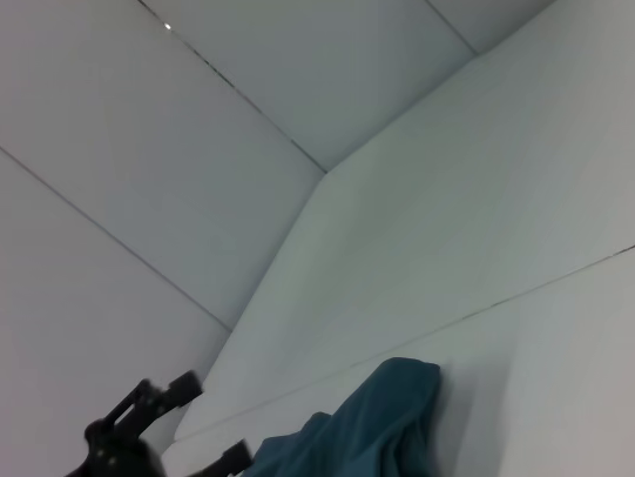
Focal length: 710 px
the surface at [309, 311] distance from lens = 0.871m
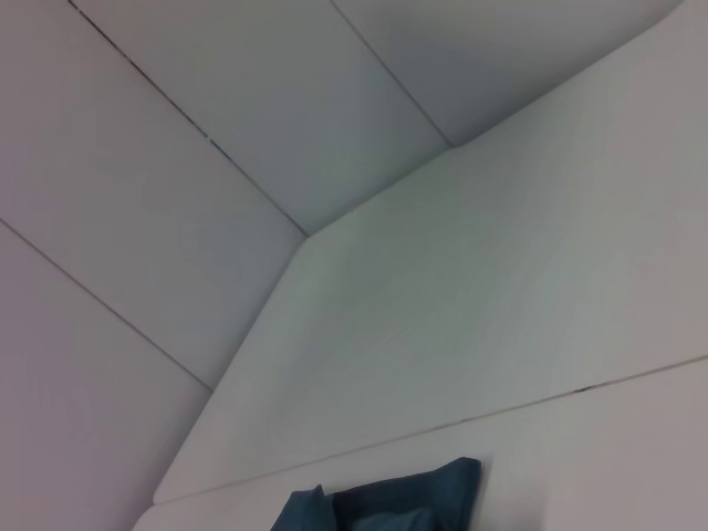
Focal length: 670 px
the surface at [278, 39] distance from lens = 1.045m
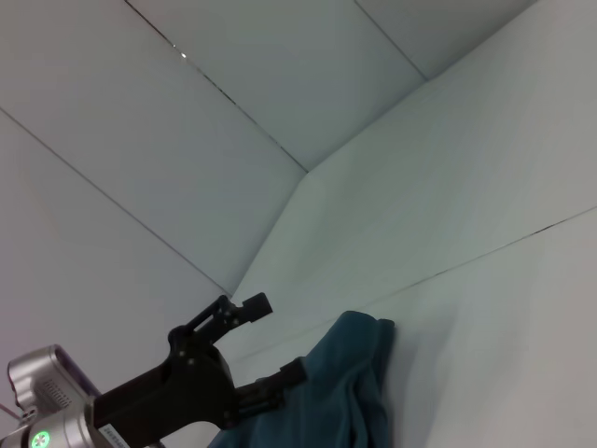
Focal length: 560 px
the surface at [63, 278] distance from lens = 0.943m
